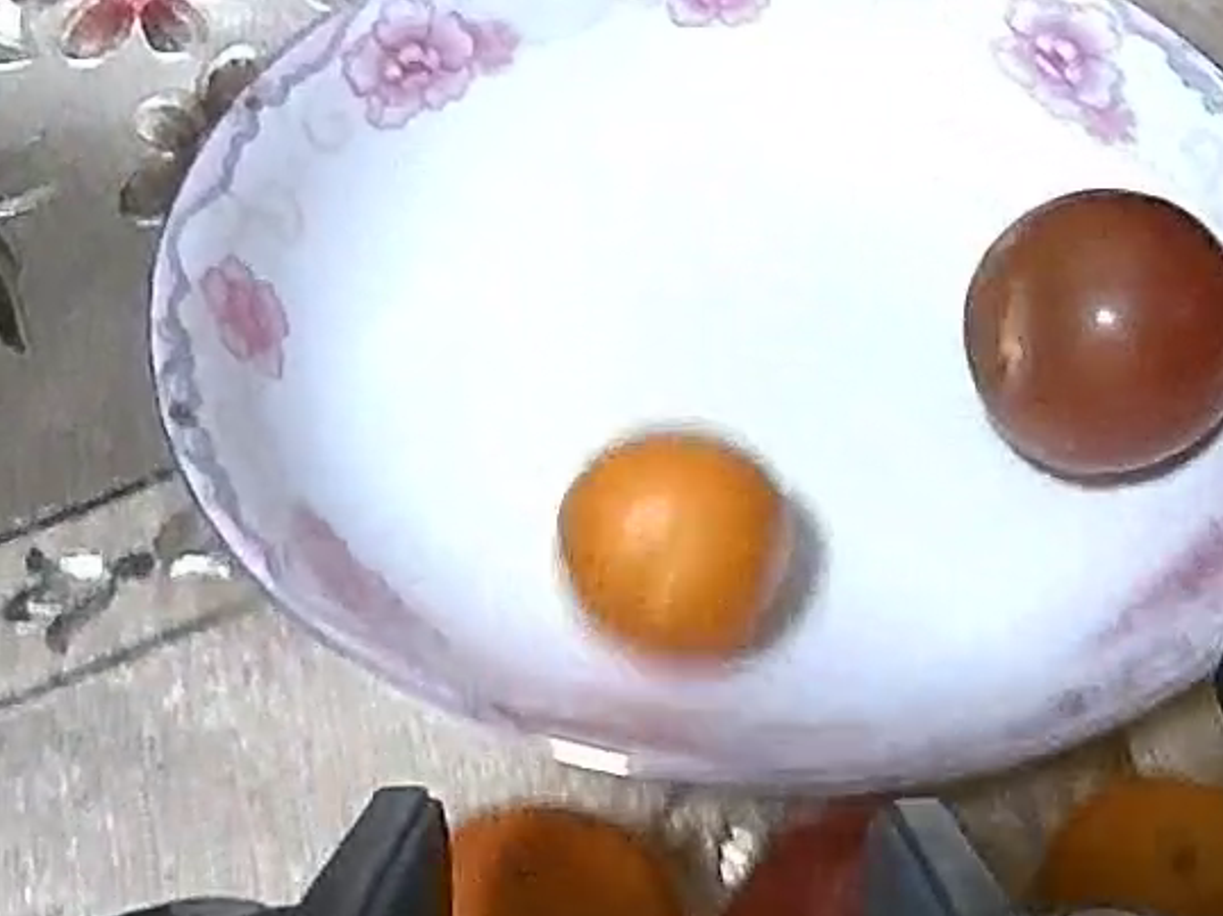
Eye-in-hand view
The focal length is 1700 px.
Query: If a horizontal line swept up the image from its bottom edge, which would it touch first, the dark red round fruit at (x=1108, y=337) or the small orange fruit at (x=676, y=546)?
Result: The small orange fruit
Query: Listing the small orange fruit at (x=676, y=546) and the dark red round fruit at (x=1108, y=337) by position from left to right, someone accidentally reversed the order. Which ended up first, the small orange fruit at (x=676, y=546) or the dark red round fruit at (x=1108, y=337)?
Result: The dark red round fruit
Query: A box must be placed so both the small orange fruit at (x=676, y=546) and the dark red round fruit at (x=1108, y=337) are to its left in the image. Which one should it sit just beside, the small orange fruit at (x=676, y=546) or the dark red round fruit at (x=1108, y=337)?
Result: The dark red round fruit
